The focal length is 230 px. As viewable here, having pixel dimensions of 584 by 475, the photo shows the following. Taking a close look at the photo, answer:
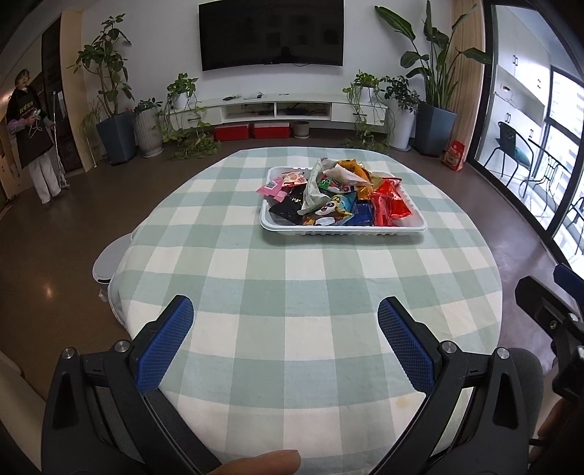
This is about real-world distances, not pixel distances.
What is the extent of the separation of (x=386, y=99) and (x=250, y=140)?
4.548ft

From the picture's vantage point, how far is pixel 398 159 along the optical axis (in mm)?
1759

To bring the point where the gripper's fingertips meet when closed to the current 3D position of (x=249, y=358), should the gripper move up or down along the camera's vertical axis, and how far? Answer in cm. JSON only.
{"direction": "down", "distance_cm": 9.7}

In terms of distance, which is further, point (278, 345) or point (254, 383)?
point (278, 345)

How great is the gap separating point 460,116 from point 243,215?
8.459 feet

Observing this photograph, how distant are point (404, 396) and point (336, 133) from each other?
2299 mm

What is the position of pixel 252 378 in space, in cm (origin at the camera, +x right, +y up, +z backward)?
(-3.3, -14.7, -19.5)

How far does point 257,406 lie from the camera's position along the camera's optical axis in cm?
17.1

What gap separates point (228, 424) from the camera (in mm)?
154

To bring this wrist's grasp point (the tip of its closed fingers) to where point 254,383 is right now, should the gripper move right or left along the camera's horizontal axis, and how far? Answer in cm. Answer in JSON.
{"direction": "left", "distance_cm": 3.0}

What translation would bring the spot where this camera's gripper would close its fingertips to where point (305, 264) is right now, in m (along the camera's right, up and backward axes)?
(0.029, -0.007, -0.179)

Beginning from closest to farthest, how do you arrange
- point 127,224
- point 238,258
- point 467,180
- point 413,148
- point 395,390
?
point 395,390 < point 238,258 < point 127,224 < point 467,180 < point 413,148

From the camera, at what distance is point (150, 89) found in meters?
1.619

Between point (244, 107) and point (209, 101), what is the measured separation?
35.8 cm

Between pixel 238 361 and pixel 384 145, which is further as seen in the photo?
pixel 384 145

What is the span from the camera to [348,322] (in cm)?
24.2

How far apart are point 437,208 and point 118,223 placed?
1609 mm

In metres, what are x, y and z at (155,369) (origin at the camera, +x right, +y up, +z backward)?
(-0.050, -0.052, -0.065)

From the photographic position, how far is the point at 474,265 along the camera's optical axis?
0.290m

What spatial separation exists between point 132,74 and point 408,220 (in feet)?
8.688

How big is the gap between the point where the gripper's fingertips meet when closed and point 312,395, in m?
0.137

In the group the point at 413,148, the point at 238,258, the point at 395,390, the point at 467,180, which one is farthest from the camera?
the point at 413,148

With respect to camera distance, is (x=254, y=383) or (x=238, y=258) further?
(x=238, y=258)

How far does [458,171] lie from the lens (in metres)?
1.702

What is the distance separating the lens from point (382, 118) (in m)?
1.728

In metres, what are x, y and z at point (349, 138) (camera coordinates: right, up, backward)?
(0.634, 0.938, -1.996)

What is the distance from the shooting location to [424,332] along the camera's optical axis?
74 millimetres
